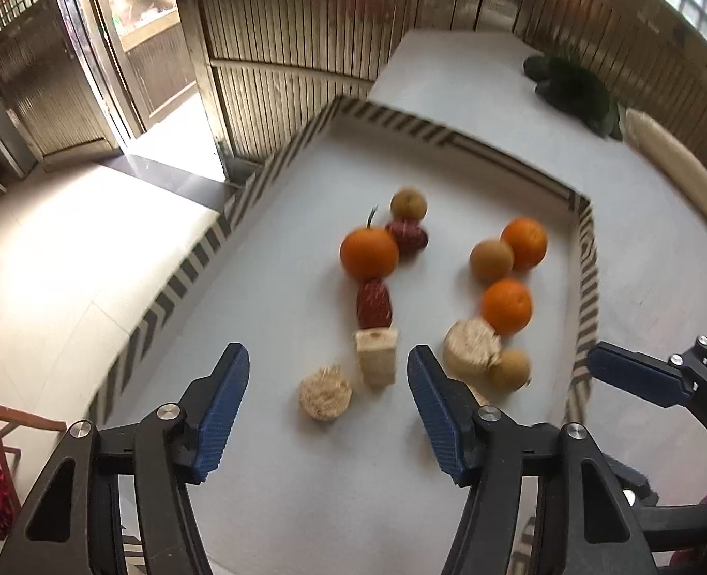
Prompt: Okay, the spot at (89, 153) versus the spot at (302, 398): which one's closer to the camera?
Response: spot at (302, 398)

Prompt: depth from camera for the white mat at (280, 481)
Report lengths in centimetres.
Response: 13.6

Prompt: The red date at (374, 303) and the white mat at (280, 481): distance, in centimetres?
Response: 10.4

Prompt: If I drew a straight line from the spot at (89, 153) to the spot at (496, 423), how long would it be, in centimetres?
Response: 211.7

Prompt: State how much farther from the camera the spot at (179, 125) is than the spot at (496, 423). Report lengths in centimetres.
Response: 136.9

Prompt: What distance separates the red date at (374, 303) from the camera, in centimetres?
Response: 16.4

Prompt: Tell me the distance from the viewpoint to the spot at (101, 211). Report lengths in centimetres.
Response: 114.5

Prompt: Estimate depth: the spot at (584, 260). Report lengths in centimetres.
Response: 18.4

